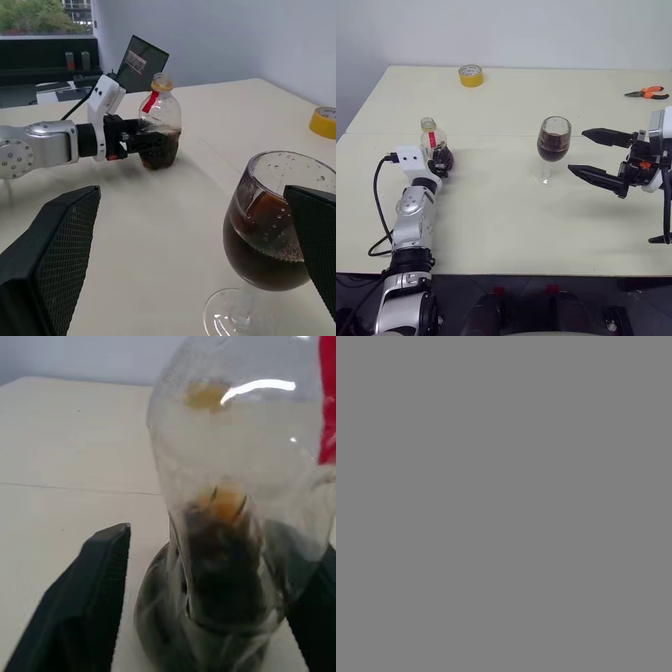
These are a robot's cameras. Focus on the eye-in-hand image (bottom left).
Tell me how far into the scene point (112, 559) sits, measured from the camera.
2.9 inches

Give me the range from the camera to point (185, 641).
3.0 inches

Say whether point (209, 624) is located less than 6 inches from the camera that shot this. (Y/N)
Y

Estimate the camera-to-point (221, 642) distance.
2.7 inches

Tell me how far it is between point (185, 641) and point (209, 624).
0.5 inches

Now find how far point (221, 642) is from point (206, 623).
0.3 inches

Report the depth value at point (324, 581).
2.6 inches

